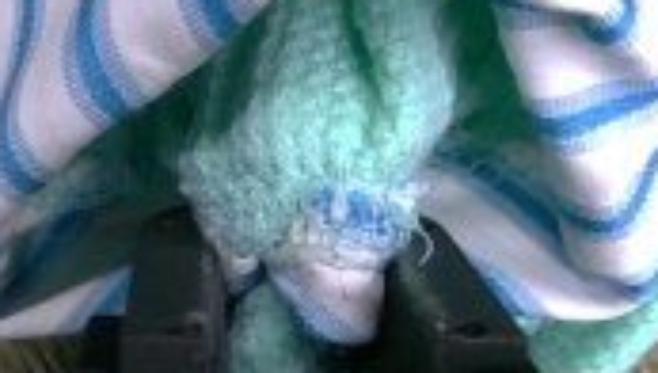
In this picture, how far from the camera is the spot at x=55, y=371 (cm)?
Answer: 12.7 cm
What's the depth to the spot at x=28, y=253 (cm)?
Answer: 9.2 cm
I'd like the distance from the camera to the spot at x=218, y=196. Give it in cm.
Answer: 8.7 cm
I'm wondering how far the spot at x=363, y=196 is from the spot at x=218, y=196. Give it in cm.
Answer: 1.5 cm
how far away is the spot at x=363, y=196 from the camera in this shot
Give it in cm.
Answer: 8.7 cm
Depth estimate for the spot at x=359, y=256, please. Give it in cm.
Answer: 8.7 cm
